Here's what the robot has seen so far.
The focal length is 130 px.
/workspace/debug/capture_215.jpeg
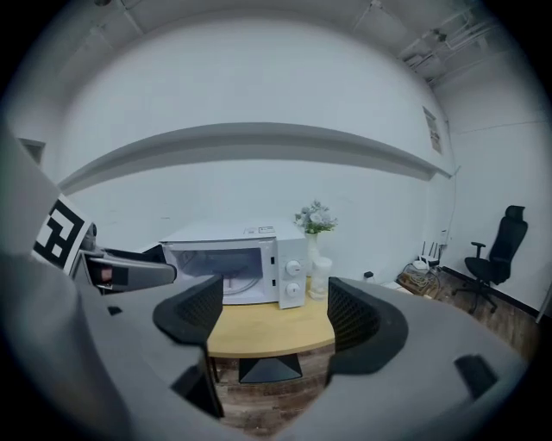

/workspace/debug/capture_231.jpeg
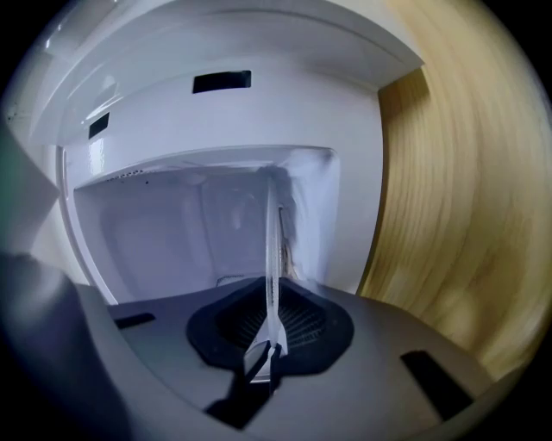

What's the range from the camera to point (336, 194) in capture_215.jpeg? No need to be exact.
It's about 84cm away.

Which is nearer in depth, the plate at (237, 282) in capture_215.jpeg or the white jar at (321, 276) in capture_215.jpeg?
That's the white jar.

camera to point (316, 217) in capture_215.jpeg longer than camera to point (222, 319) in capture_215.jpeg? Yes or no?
yes

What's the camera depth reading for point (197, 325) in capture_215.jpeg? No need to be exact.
About 5cm from the camera.

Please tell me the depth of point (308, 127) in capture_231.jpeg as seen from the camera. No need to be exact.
Close to 6cm.

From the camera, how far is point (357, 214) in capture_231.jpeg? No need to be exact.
It's roughly 6cm from the lens.

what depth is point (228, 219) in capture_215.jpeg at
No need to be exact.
It's 77cm away.

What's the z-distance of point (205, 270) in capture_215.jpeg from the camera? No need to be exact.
I'd estimate 51cm.

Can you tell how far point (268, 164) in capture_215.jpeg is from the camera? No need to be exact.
About 75cm from the camera.

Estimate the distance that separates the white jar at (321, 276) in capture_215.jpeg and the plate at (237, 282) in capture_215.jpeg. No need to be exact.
Around 30cm.

